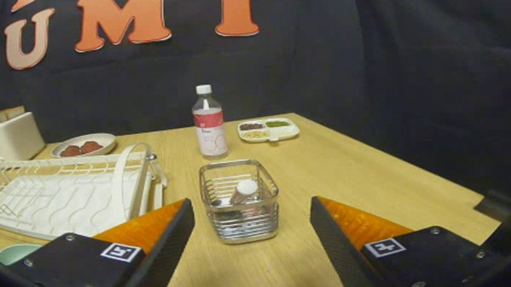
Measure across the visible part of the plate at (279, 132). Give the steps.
Real size ≈ 16.5 cm
Opposite edges: (237, 131), (298, 128)
Size in pixels = sqrt((298 - 237)^2 + (131 - 128)^2) = 61 px
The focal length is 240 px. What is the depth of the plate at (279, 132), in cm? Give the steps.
Distance = focal length * real size / size in pixels = 240 * 16.5 / 61 = 64.9 cm
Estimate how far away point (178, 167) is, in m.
0.462
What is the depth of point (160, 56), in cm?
72.0
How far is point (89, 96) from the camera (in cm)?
69.3
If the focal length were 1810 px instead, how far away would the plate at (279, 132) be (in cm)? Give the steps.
Distance = focal length * real size / size in pixels = 1810 * 16.5 / 61 = 489.6 cm
